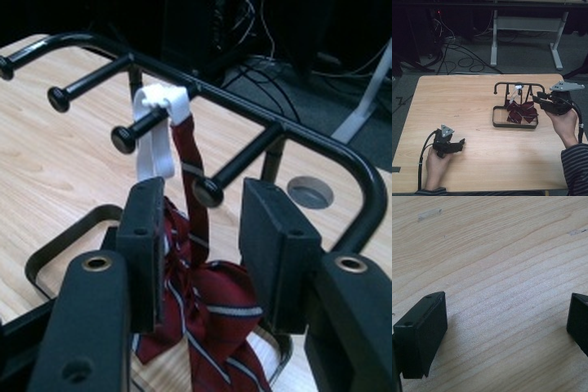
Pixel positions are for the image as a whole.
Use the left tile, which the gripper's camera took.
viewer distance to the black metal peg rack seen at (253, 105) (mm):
157
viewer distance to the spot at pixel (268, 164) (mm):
166
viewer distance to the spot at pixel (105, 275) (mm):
67
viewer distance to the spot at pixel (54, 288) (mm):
284
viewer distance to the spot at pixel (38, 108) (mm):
468
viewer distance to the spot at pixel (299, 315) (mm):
83
